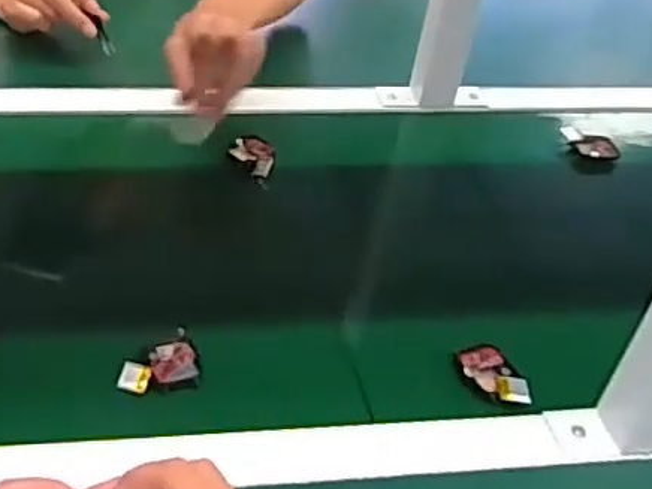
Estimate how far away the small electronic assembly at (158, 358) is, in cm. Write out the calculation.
Opposite edges: (117, 388), (192, 340)
Physical size ≈ 6.3 cm
Apparent size = sqrt((192 - 117)^2 + (388 - 340)^2) = 89 px
Focal length ≈ 860 px
Distance from the camera = focal length * physical size / apparent size = 860 * 6.3 / 89 = 60.9 cm
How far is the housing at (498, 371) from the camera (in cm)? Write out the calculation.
Opposite edges: (471, 346), (523, 405)
Physical size ≈ 5.8 cm
Apparent size = sqrt((523 - 471)^2 + (405 - 346)^2) = 79 px
Distance from the camera = focal length * physical size / apparent size = 860 * 5.8 / 79 = 63.1 cm
